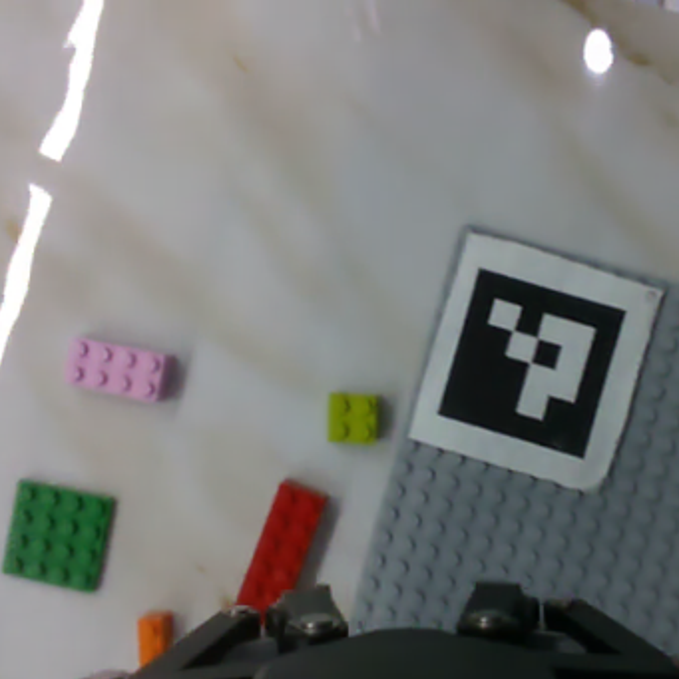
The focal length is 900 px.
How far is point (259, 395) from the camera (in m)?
0.302
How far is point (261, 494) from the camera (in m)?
0.302
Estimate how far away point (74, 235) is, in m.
0.306
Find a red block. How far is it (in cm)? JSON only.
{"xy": [299, 504], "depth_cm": 29.4}
